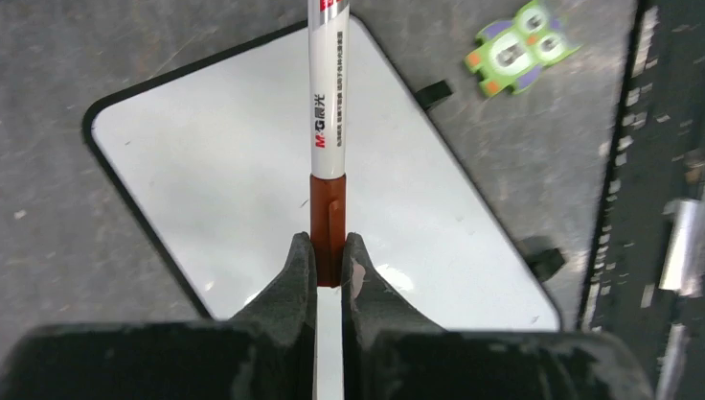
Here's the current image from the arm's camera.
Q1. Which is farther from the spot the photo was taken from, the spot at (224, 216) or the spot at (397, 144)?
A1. My answer is the spot at (397, 144).

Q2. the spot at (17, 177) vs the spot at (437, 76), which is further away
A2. The spot at (17, 177) is further away.

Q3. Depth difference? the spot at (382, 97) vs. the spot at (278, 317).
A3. About 22.4 cm further away.

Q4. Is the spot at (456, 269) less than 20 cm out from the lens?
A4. no

